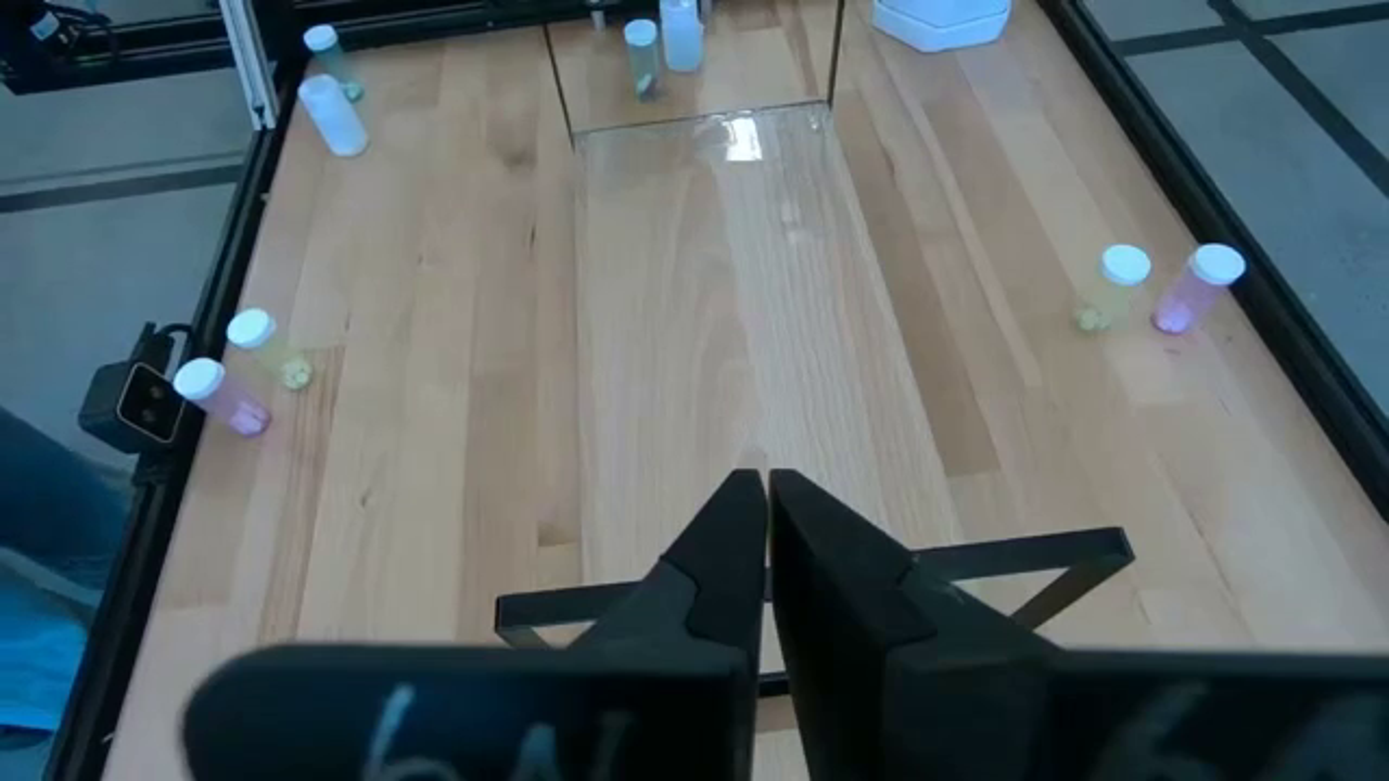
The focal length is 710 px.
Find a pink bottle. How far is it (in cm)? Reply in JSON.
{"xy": [1212, 270], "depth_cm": 41.6}
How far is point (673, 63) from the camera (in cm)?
64.4
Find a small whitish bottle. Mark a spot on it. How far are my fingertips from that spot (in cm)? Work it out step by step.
Where the fingertips would meet: at (762, 503), depth ~ 10.9 cm
Small whitish bottle: at (252, 333), depth ~ 44.5 cm
Forward = object depth - fingertip depth = 44.5 - 10.9 = 33.6 cm
Right of the fingertips ~ -29.2 cm
Down from the fingertips ~ -5.1 cm
Straight-line distance = sqrt(forward**2 + right**2 + down**2) = sqrt(33.6**2 + (-29.2)**2 + (-5.1)**2) = 44.8 cm
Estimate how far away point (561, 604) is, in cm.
22.2
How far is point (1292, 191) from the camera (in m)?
1.58
